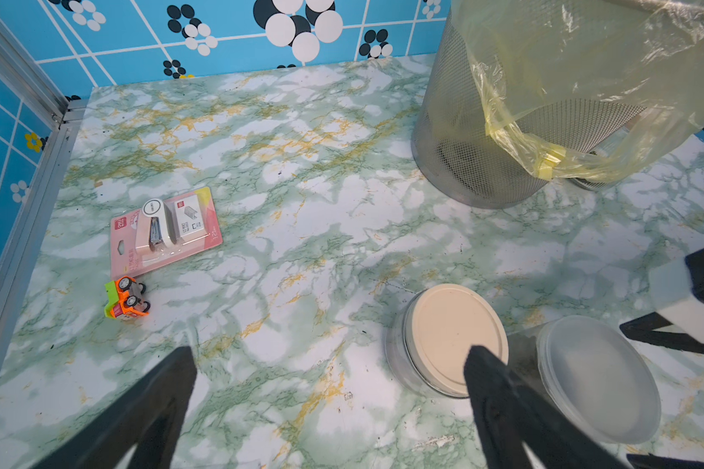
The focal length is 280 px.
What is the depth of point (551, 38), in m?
0.224
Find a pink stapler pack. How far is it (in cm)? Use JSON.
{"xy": [172, 229], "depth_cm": 37.9}
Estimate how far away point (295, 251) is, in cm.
38.9
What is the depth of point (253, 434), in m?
0.286
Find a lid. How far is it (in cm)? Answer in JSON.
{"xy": [452, 320], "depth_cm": 24.7}
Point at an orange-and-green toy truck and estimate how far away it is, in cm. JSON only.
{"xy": [127, 305], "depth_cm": 32.6}
